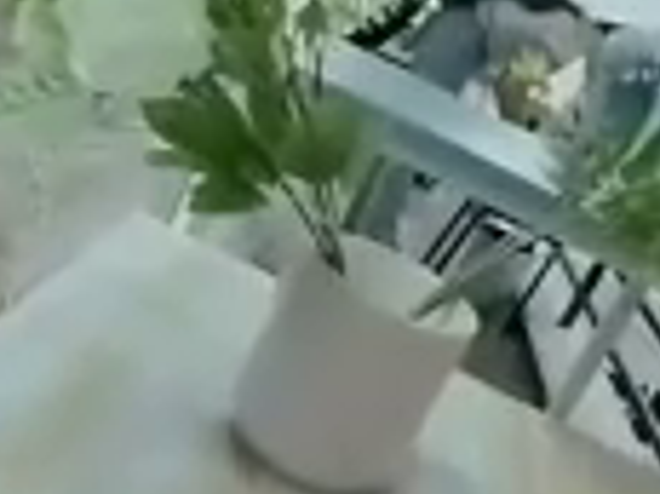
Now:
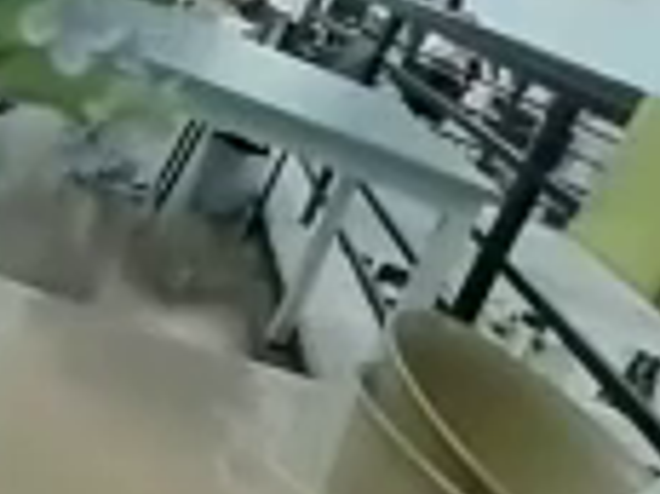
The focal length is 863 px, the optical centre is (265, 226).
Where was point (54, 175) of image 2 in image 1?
hidden
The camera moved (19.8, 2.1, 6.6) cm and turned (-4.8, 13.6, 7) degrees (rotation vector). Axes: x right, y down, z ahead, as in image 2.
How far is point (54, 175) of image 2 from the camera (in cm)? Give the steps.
Match in image 1: hidden, so can't triangulate
Depth by eye ≈ 287.2 cm
